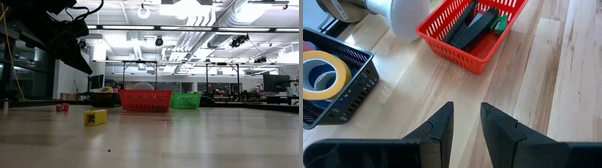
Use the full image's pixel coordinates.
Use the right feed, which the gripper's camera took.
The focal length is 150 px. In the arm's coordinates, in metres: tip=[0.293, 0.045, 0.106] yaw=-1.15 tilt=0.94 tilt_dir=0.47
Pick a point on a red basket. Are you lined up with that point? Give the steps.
Red basket: at (457, 51)
Going straight down, the gripper lands at: (466, 143)
Gap right in the picture ≈ -0.008 m
Gap up in the picture ≈ 0.109 m
Picture right, in the arm's axes = (cos(yaw), sin(yaw)) = (cos(-1.15), sin(-1.15)) = (0.408, -0.913)
Picture up, in the arm's axes = (-sin(yaw), cos(yaw)) = (0.913, 0.408)
Move = gap right · picture right + gap up · picture up = -0.008 · (0.408, -0.913) + 0.109 · (0.913, 0.408) = (0.096, 0.052) m
Goal = tip + move = (0.293, 0.045) + (0.096, 0.052) = (0.389, 0.097) m
Length of the move = √(0.096² + 0.052²) = 0.109 m
Lined up (within 0.02 m)? 0.109 ≥ 0.02, so no
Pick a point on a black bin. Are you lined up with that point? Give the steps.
Black bin: at (354, 93)
Going straight down, the gripper lands at: (466, 143)
Gap right in the picture ≈ -0.152 m
Gap up in the picture ≈ 0.060 m
Picture right, in the arm's axes = (cos(yaw), sin(yaw)) = (cos(-1.15), sin(-1.15)) = (0.408, -0.913)
Picture up, in the arm's axes = (-sin(yaw), cos(yaw)) = (0.913, 0.408)
Move = gap right · picture right + gap up · picture up = -0.152 · (0.408, -0.913) + 0.060 · (0.913, 0.408) = (-0.007, 0.163) m
Goal = tip + move = (0.293, 0.045) + (-0.007, 0.163) = (0.286, 0.208) m
Length of the move = √((-0.007)² + 0.163²) = 0.163 m
Lined up (within 0.02 m)? 0.163 ≥ 0.02, so no
